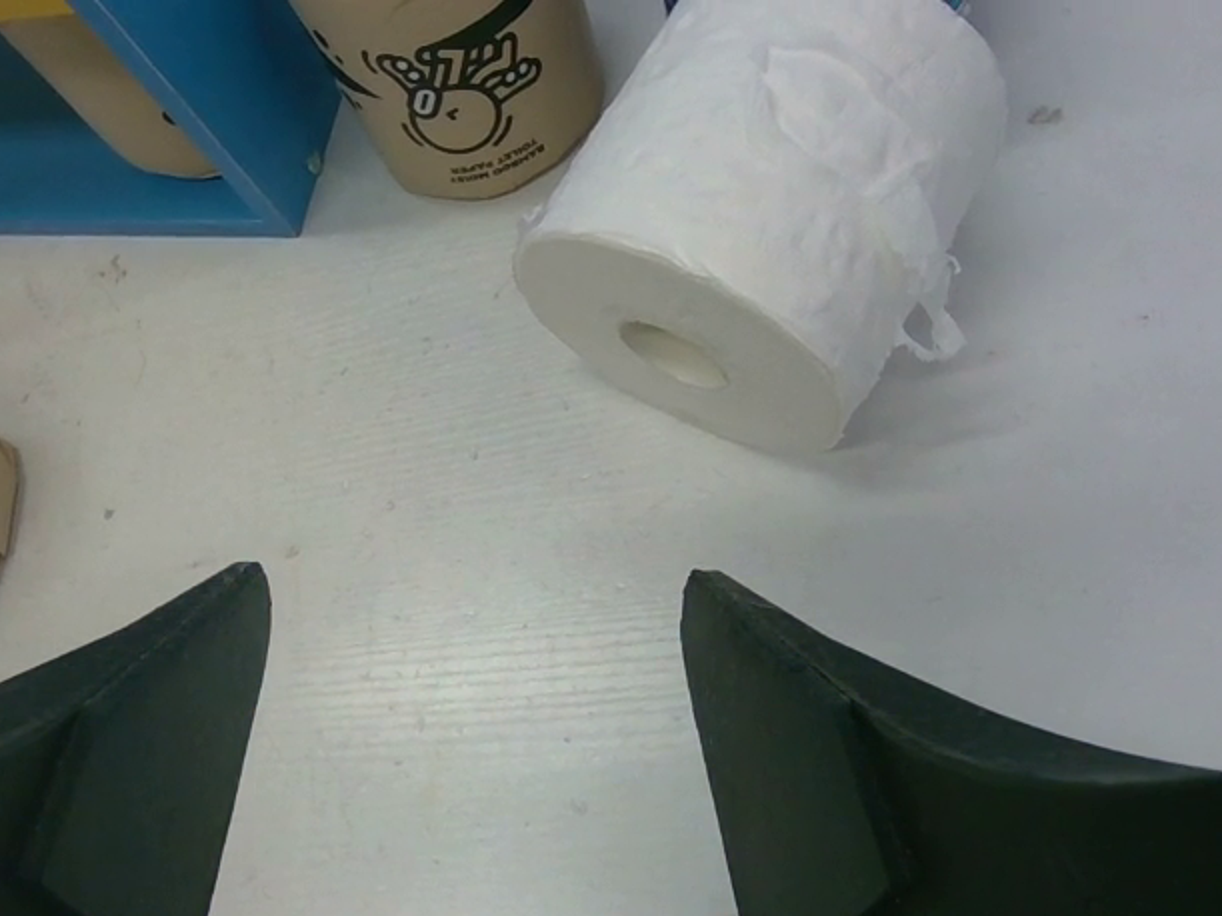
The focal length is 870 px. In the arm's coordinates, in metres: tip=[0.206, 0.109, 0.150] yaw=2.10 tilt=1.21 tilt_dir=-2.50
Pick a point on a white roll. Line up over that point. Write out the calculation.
White roll: at (735, 259)
Where the gripper would land: (610, 676)
Gap right in the picture ~ 0.050 m
Gap up in the picture ~ 0.087 m
Picture right, in the arm's axes = (cos(yaw), sin(yaw)) = (cos(2.10), sin(2.10)) = (-0.505, 0.863)
Picture up, in the arm's axes = (-sin(yaw), cos(yaw)) = (-0.863, -0.505)
Move = gap right * picture right + gap up * picture up = 0.050 * (-0.505, 0.863) + 0.087 * (-0.863, -0.505) = (-0.100, -0.001) m
Goal = tip + move = (0.206, 0.109) + (-0.100, -0.001) = (0.106, 0.108) m
Length of the move = sqrt((-0.100)**2 + (-0.001)**2) = 0.100 m
Lined up before the move (within 0.02 m)? 0.100 >= 0.02, so no
